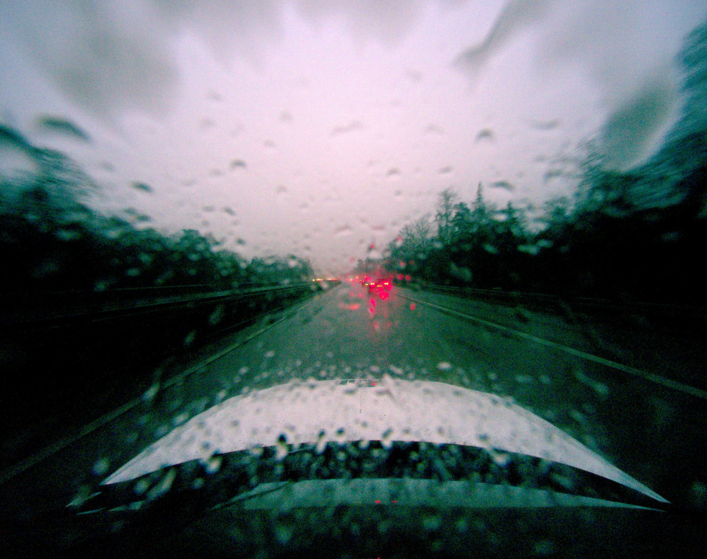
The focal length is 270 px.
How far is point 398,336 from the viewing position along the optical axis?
6.83m

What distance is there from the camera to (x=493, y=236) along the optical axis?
2727cm

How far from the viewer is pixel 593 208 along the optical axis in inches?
747

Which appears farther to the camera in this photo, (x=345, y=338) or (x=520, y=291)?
(x=520, y=291)

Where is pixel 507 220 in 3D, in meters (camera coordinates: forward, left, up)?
(53.23, -30.89, 11.63)

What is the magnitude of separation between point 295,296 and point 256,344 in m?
13.3

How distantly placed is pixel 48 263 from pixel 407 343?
39770mm

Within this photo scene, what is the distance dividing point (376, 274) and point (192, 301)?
16.7m

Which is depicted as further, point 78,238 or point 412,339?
point 78,238

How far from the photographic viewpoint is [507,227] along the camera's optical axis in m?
53.5

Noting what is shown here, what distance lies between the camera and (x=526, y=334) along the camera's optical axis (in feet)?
23.1

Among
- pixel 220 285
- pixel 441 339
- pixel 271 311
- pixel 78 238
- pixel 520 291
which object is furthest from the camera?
pixel 78 238

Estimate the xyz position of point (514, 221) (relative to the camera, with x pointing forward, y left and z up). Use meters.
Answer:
(53.49, -32.42, 11.63)

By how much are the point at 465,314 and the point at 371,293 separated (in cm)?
1285

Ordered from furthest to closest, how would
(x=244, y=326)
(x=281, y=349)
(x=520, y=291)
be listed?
1. (x=520, y=291)
2. (x=244, y=326)
3. (x=281, y=349)

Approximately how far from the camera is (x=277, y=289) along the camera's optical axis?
58.8 feet

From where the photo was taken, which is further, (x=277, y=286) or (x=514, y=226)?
(x=514, y=226)

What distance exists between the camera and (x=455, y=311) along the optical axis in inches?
468

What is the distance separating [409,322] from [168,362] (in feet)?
21.6

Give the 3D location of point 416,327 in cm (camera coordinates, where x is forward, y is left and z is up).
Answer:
(811, -189, -142)

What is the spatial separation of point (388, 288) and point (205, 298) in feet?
52.3

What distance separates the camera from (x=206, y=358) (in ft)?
17.4

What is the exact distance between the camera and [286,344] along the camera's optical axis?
6295mm
